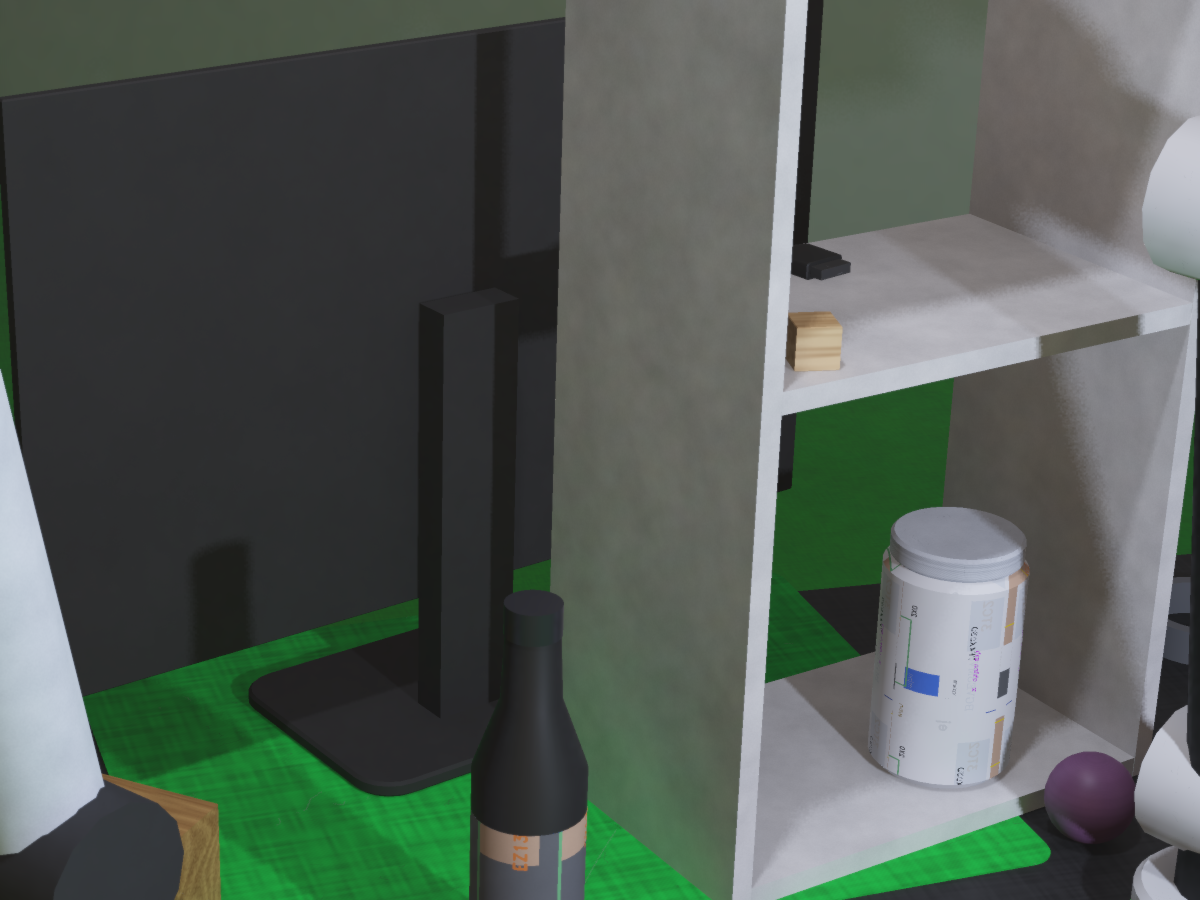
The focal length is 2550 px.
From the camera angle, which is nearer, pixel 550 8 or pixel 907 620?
pixel 907 620

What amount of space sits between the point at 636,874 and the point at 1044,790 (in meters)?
0.264

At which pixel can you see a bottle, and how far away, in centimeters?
(529, 769), 127.3 centimeters

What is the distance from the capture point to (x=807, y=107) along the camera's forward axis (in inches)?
65.82

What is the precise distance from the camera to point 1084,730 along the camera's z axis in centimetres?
161.5

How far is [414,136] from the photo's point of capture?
58.41 inches

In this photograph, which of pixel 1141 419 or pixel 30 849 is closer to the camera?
pixel 30 849

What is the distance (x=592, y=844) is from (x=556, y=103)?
0.444 m

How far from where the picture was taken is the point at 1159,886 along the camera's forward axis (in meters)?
1.408

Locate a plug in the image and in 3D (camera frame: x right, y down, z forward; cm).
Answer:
(817, 262), at (12.7, -10.9, 148.6)

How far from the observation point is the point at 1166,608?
5.089ft

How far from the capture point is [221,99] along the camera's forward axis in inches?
54.94

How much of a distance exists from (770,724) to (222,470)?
38.8 centimetres

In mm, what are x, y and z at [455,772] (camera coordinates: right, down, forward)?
(-88, 197, 1557)

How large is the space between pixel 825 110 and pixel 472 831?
355.2 cm

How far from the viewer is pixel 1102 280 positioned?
150.3cm

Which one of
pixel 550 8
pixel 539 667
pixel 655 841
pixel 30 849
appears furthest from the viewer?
pixel 550 8

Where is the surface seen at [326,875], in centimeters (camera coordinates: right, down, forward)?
(-15.6, 24.3, 145.4)

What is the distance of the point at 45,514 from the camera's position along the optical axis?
4.632 feet
